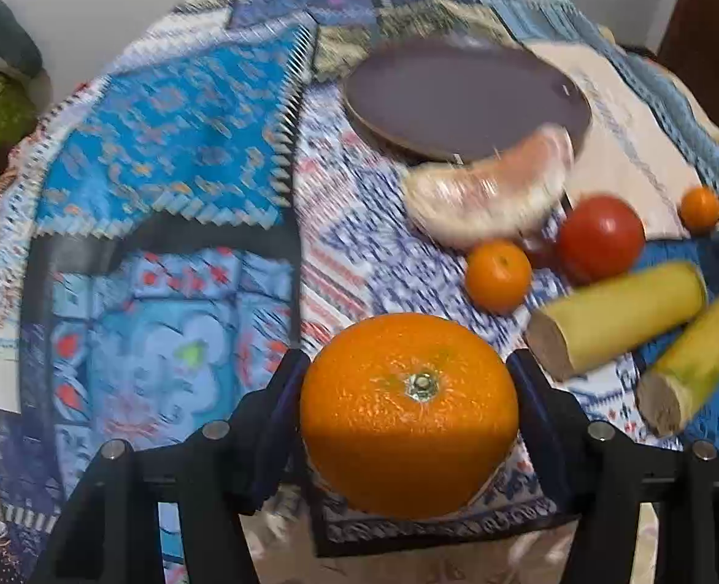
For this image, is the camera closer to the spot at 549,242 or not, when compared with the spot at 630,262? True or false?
false

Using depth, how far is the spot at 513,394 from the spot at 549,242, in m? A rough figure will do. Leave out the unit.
0.12

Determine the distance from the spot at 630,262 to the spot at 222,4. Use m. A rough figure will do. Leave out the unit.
0.53

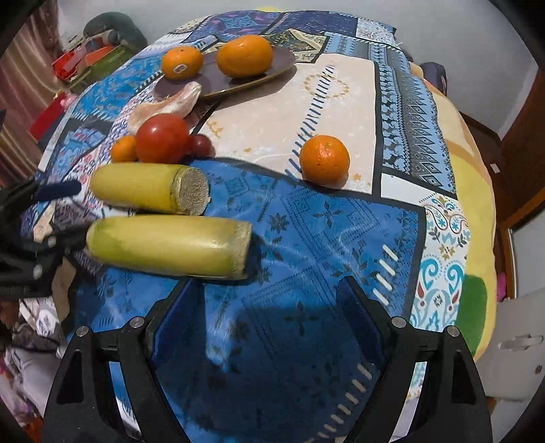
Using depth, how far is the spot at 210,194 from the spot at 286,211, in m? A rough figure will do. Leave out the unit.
0.06

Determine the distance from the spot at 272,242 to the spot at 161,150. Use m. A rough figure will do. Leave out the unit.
0.11

